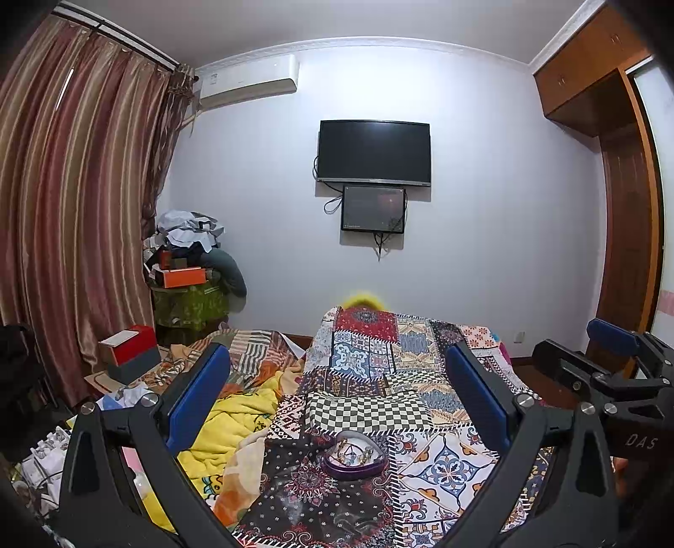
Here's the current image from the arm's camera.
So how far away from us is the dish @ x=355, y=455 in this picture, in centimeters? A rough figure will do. About 35 centimetres.
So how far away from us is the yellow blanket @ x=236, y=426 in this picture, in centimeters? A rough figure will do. About 48 centimetres.
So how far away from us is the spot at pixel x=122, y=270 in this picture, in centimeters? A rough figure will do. About 129 centimetres.
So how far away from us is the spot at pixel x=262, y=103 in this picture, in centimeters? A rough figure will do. About 165 centimetres.
